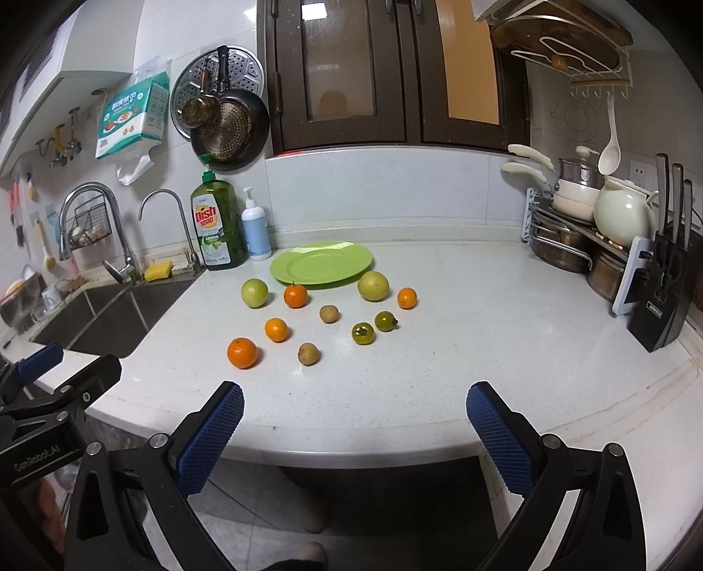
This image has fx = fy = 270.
Which one is closer up, pixel (247, 316) or pixel (171, 126)? -> pixel (247, 316)
Check: pixel (239, 305) nearer than 30 cm to camera? -> No.
What's the z-distance of pixel (501, 366) from the camera in cm? Digits only. -> 30.6
